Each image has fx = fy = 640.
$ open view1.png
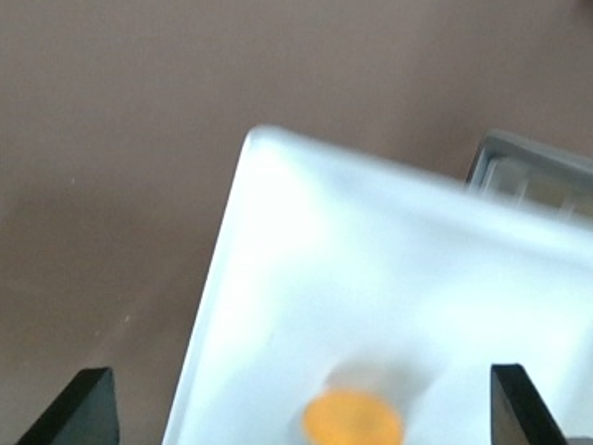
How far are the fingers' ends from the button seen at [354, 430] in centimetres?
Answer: 10.3 centimeters
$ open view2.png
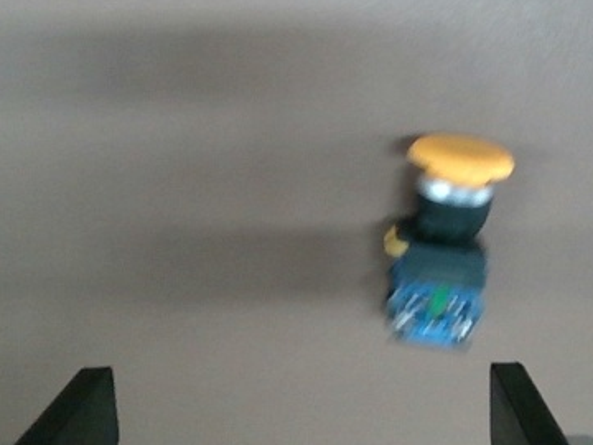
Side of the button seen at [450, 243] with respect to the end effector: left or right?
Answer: Right
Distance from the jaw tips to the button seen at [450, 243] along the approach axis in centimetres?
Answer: 8.0 centimeters
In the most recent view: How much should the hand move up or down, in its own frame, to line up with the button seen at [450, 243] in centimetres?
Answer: 1.3 centimeters up
